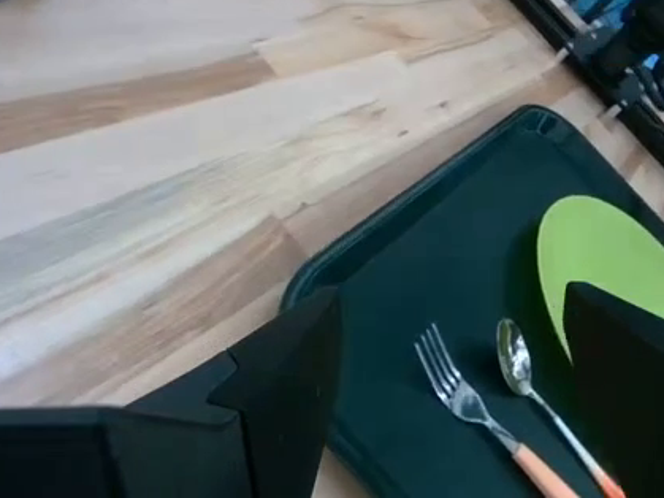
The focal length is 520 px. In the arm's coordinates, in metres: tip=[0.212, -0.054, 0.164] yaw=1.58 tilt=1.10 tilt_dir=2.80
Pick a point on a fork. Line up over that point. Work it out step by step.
Fork: pixel (458, 395)
Spot straight below the gripper: (207, 461)
Offset right in the image ~ 0.142 m
Offset up in the image ~ 0.054 m
Image right, in the arm's axes = (cos(yaw), sin(yaw)) = (cos(1.58), sin(1.58)) = (-0.009, 1.000)
Image up, in the arm's axes = (-sin(yaw), cos(yaw)) = (-1.000, -0.009)
Move = offset right * image right + offset up * image up = 0.142 * (-0.009, 1.000) + 0.054 * (-1.000, -0.009) = (-0.055, 0.142) m
Goal = tip + move = (0.212, -0.054) + (-0.055, 0.142) = (0.157, 0.088) m
Distance to move = sqrt((-0.055)**2 + 0.142**2) = 0.152 m
Lined up to begin with (within 0.02 m)? 0.152 >= 0.02, so no
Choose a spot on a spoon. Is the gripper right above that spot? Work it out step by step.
Spoon: pixel (515, 357)
Spot straight below the gripper: (207, 461)
Offset right in the image ~ 0.177 m
Offset up in the image ~ 0.079 m
Image right, in the arm's axes = (cos(yaw), sin(yaw)) = (cos(1.58), sin(1.58)) = (-0.009, 1.000)
Image up, in the arm's axes = (-sin(yaw), cos(yaw)) = (-1.000, -0.009)
Move = offset right * image right + offset up * image up = 0.177 * (-0.009, 1.000) + 0.079 * (-1.000, -0.009) = (-0.081, 0.176) m
Goal = tip + move = (0.212, -0.054) + (-0.081, 0.176) = (0.131, 0.122) m
Distance to move = sqrt((-0.081)**2 + 0.176**2) = 0.194 m
Lined up (within 0.02 m)? 0.194 >= 0.02, so no
